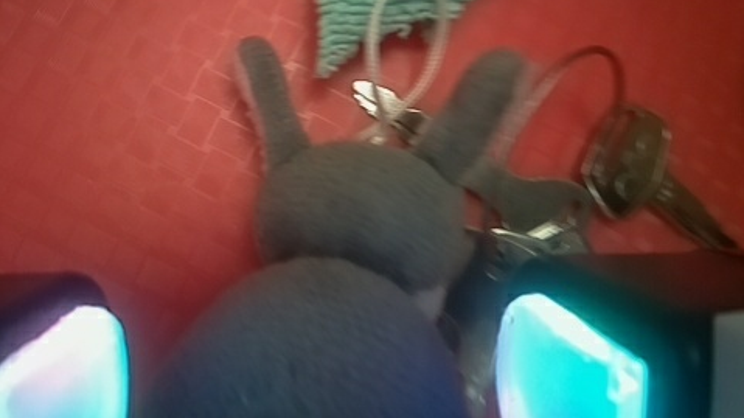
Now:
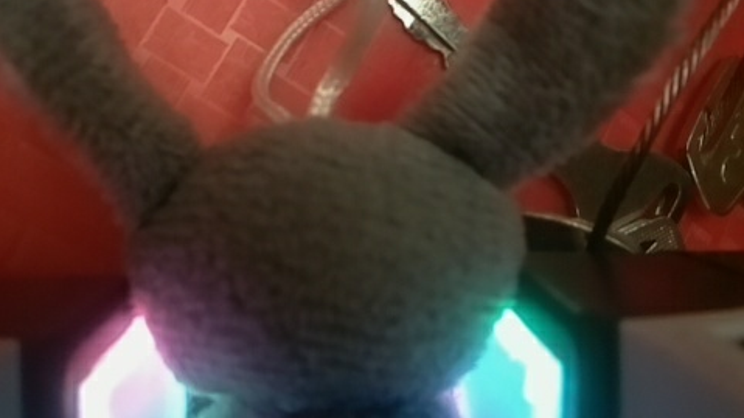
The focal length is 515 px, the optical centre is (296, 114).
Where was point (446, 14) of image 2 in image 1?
[397, 103]
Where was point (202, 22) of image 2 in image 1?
[242, 124]
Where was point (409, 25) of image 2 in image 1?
[373, 112]
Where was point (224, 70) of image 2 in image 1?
[257, 153]
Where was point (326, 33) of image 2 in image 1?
[319, 123]
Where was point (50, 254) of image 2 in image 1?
[161, 274]
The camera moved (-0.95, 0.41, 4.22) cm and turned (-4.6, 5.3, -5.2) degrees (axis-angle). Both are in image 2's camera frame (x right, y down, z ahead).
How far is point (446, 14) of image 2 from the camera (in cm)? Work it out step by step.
Match in image 1: (397, 103)
Lens distortion: small
With the camera's turn undone = (397, 103) rotated by (4.6, -5.3, 5.2) degrees = (351, 69)
Shift in x = 351 - 446 = -95 px
Pixels from centre = 351 - 296 = 55 px
Depth = (focal length * move right - pixels from centre * move ahead) / shift = (515 * (-0.95) - 55 * 4.22) / (-95) = (-489.25 - 232.1) / (-95) = -721.35 / (-95) = 7.6 cm
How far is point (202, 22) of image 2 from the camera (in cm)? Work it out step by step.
Match in image 1: (242, 124)
Lens distortion: small
With the camera's turn undone = (242, 124) rotated by (4.6, -5.3, 5.2) degrees = (194, 75)
Shift in y = 75 - 22 = 53 px
Pixels from centre = 75 - 114 = -39 px
Depth = (focal length * move down - pixels from centre * move ahead) / shift = (515 * 0.41 - (-39) * 4.22) / 53 = (211.15 - (-164.58)) / 53 = 375.73 / 53 = 7.1 cm
